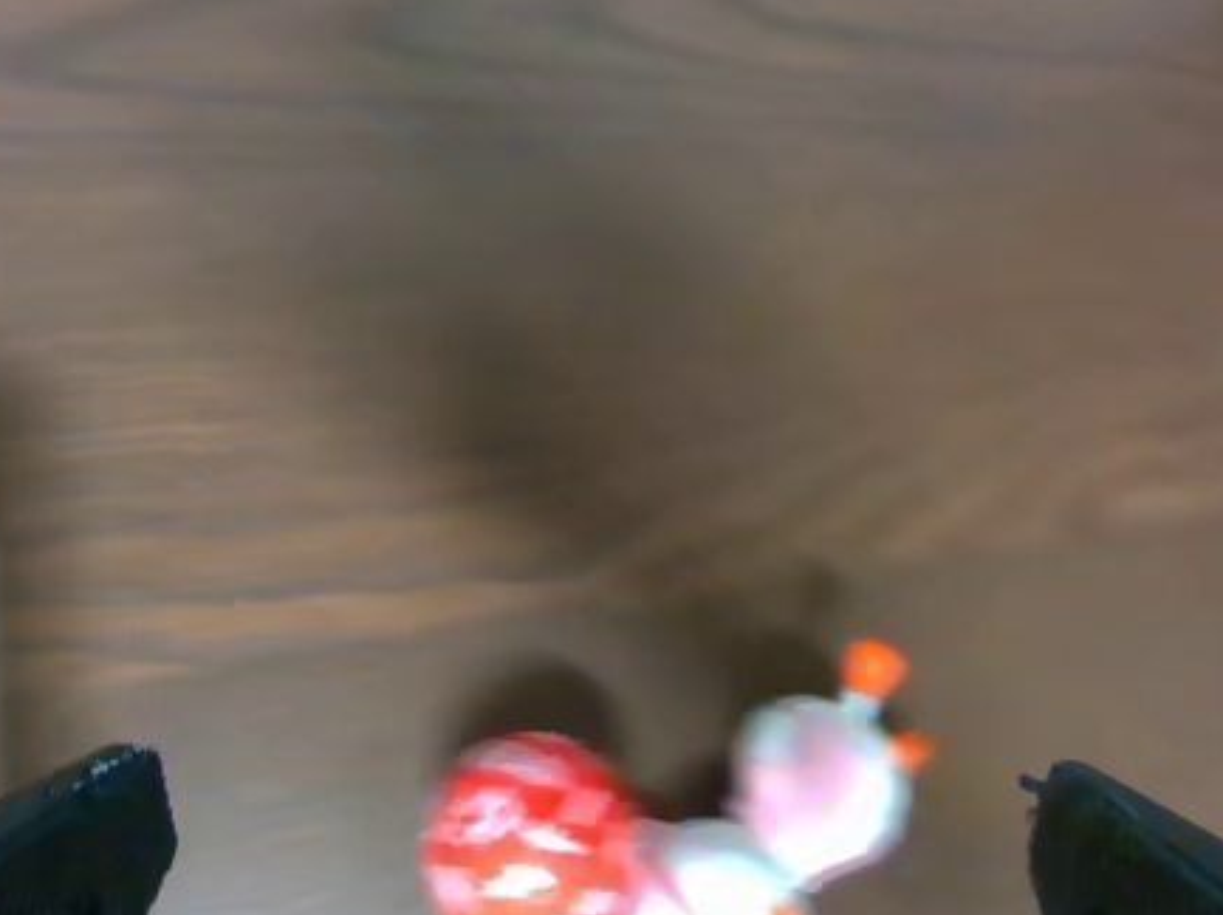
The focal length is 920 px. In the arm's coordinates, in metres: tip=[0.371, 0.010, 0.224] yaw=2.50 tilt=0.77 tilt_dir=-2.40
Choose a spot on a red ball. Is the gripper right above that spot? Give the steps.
Red ball: pixel (529, 842)
Going straight down, the gripper lands at: (476, 807)
Gap right in the image: about 0.014 m
Gap up in the image: about -0.009 m
Image right, in the arm's axes = (cos(yaw), sin(yaw)) = (cos(2.50), sin(2.50)) = (-0.801, 0.598)
Image up, in the arm's axes = (-sin(yaw), cos(yaw)) = (-0.598, -0.801)
Move = gap right * image right + gap up * image up = 0.014 * (-0.801, 0.598) + (-0.009) * (-0.598, -0.801) = (-0.006, 0.016) m
Target = tip + move = (0.371, 0.010) + (-0.006, 0.016) = (0.365, 0.026) m
Distance to move = sqrt((-0.006)^2 + 0.016^2) = 0.017 m
Lined up (within 0.02 m)? 0.017 < 0.02, so yes
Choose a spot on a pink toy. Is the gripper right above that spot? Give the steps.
Pink toy: pixel (780, 834)
Going straight down, the gripper lands at: (476, 807)
Gap right in the image: about 0.095 m
Gap up in the image: about -0.007 m
Image right, in the arm's axes = (cos(yaw), sin(yaw)) = (cos(2.50), sin(2.50)) = (-0.801, 0.598)
Image up, in the arm's axes = (-sin(yaw), cos(yaw)) = (-0.598, -0.801)
Move = gap right * image right + gap up * image up = 0.095 * (-0.801, 0.598) + (-0.007) * (-0.598, -0.801) = (-0.072, 0.062) m
Target = tip + move = (0.371, 0.010) + (-0.072, 0.062) = (0.299, 0.072) m
Distance to move = sqrt((-0.072)^2 + 0.062^2) = 0.095 m
Lined up (within 0.02 m)? 0.095 >= 0.02, so no
